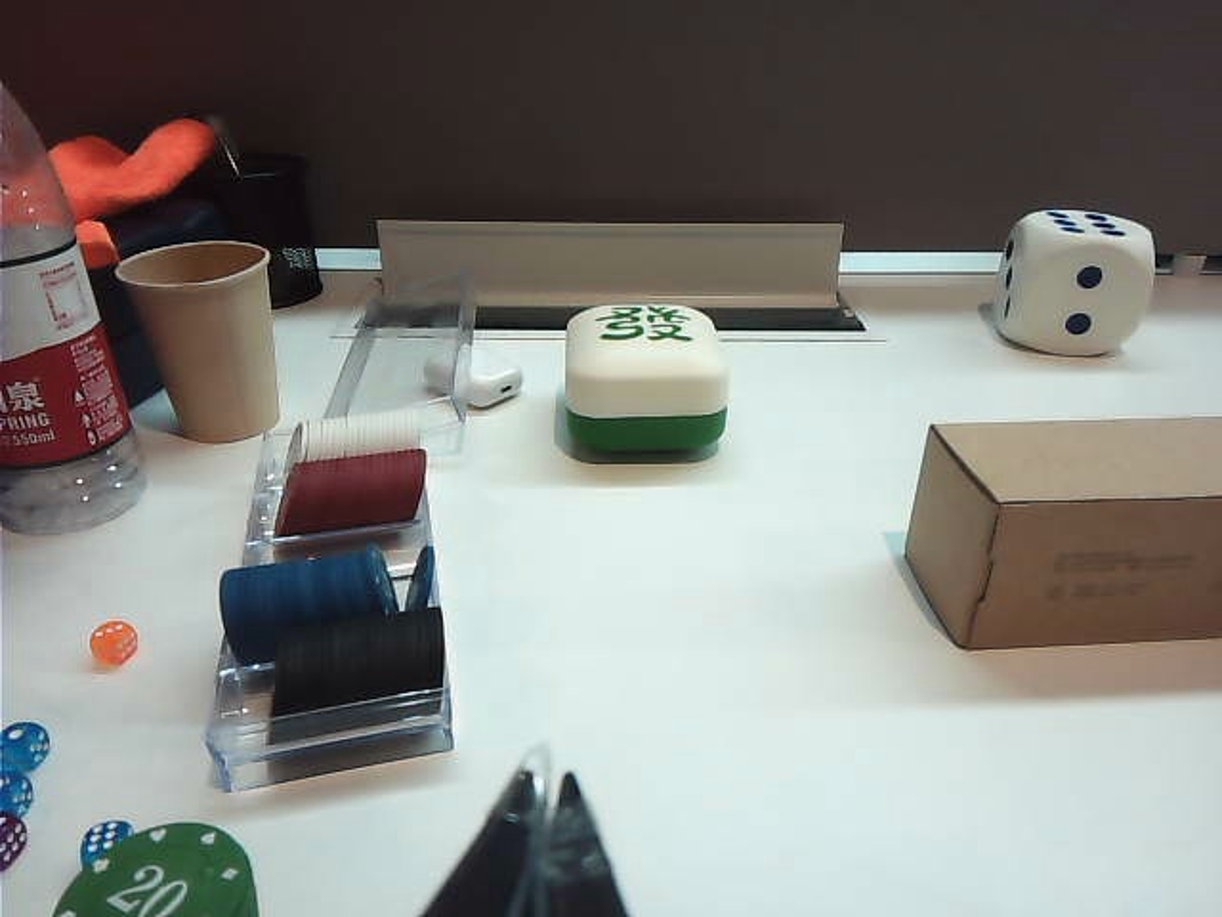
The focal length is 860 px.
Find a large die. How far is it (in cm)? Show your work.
Location: (1075, 277)
Edge pixels: (1064, 354), (1084, 210)
Apparent size = √((1084 − 1064)² + (354 − 210)²) = 145 px
Physical size ≈ 10.4 cm
Distance = focal length × physical size / apparent size = 860 × 10.4 / 145 = 61.7 cm
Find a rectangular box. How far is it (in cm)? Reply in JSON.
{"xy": [1058, 530], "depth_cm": 31.5}
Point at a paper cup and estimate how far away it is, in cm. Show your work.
Location: (201, 297)
Edge pixels: (191, 244), (204, 440)
Apparent size = √((204 − 191)² + (440 − 244)²) = 196 px
Physical size ≈ 10.8 cm
Distance = focal length × physical size / apparent size = 860 × 10.8 / 196 = 47.4 cm
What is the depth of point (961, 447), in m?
0.344
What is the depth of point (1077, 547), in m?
0.319
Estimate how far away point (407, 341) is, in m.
0.605
